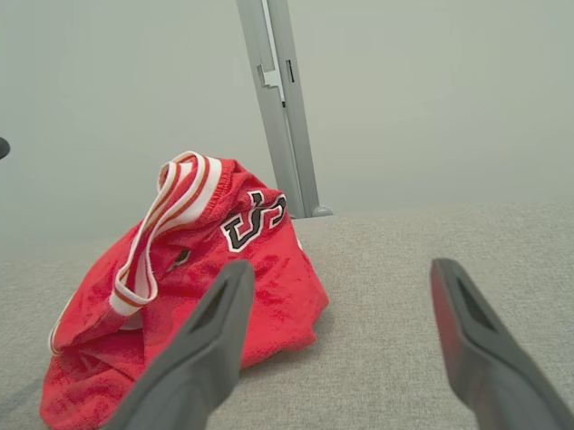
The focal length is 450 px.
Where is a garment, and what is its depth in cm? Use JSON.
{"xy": [214, 221], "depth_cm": 31.0}
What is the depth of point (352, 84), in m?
0.729
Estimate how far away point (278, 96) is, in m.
0.742
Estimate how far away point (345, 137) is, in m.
0.772
